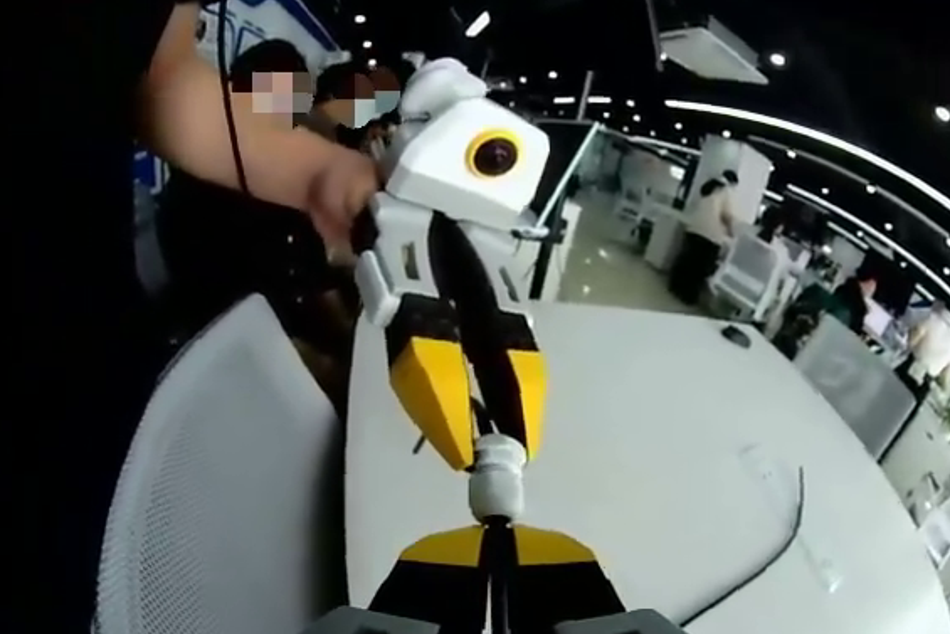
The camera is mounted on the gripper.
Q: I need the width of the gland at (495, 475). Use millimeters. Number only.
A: 18
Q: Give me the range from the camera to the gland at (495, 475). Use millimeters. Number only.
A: 118
